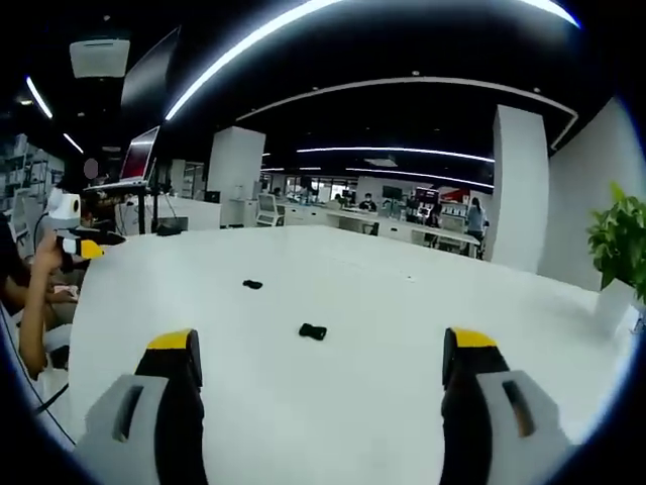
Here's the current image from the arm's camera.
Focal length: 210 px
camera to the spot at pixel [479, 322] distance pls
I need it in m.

About 0.263 metres

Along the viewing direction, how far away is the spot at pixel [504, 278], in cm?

About 52.7 centimetres

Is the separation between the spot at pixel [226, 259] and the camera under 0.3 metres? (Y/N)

N

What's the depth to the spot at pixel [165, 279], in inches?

About 11.5 inches

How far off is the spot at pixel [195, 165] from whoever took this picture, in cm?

About 493.6 centimetres

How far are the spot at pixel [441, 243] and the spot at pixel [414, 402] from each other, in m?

About 3.150 metres

